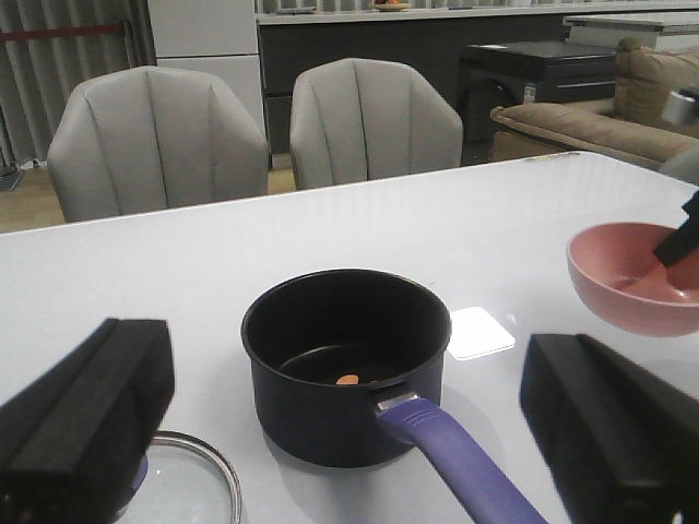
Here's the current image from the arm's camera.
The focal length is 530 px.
Give the pixel coordinates of the lid. 187,480
Judging from the image, how far is the spot at 418,167 from the spot at 397,139? 0.097m
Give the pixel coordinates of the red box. There isn't a red box in this view.
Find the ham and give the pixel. I can't find the ham in this picture.
